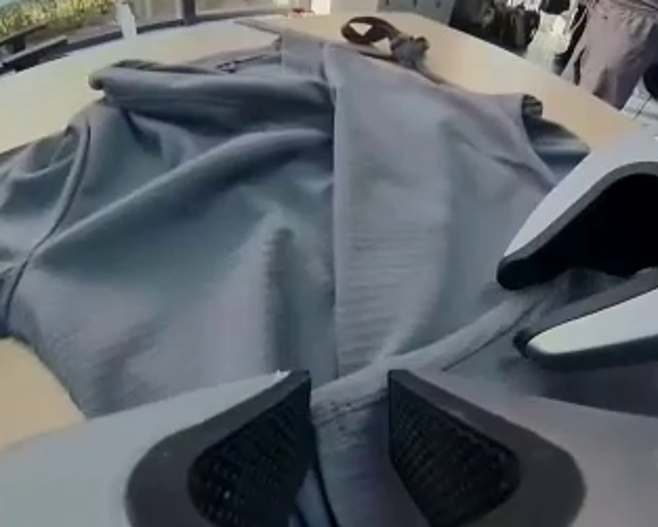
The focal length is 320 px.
How long would a straight line from point (213, 290) to point (501, 156) be?
A: 8.6 in B: 4.6 in
Answer: A
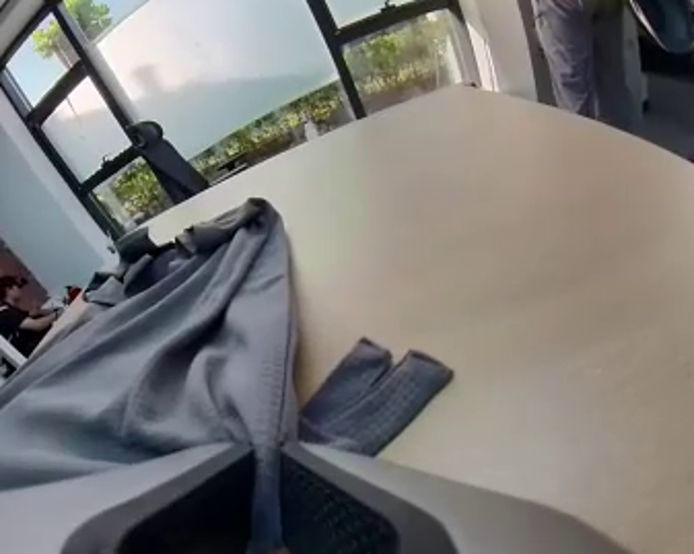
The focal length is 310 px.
How long would a straight line from point (87, 246) to point (9, 104) be?
A: 7.9 in B: 30.7 in C: 15.6 in D: 60.4 in
Answer: D
